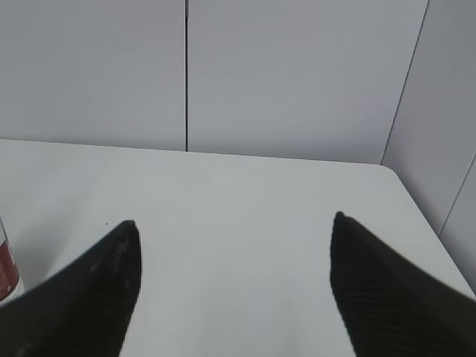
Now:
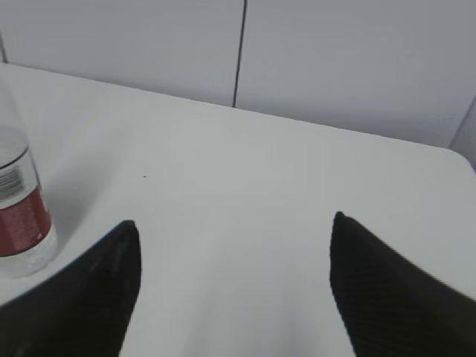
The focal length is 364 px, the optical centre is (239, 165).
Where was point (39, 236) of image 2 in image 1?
[9, 288]
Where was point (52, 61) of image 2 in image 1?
[9, 128]
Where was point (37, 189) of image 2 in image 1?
[5, 243]
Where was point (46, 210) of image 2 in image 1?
[13, 263]
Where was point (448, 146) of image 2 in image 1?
[380, 162]
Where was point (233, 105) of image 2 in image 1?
[186, 150]
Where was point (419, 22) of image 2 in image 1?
[335, 62]
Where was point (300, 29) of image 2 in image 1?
[237, 77]
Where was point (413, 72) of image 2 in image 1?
[338, 103]
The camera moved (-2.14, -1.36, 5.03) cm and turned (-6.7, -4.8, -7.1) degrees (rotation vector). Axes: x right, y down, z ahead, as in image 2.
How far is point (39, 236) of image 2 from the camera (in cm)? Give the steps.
Match in image 1: (9, 288)
Lens distortion: small
Without the rotation = (9, 288) rotated by (6.7, 4.8, 7.1) degrees = (45, 213)
Parallax in y = 213 - 236 = -23 px
Pixels from centre = 213 - 165 = 48 px
Depth = (focal length * move down - pixels from centre * move ahead) / parallax = (364 * (-1.36) - 48 * 5.03) / (-23) = (-495.04 - 241.44) / (-23) = -736.48 / (-23) = 32.0 cm
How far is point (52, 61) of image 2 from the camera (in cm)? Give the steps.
Match in image 1: (9, 128)
Lens distortion: small
Without the rotation = (9, 128) rotated by (6.7, 4.8, 7.1) degrees = (54, 61)
Parallax in x = 54 - 52 = 2 px, too small to triangulate
Depth by eye: about 63.2 cm
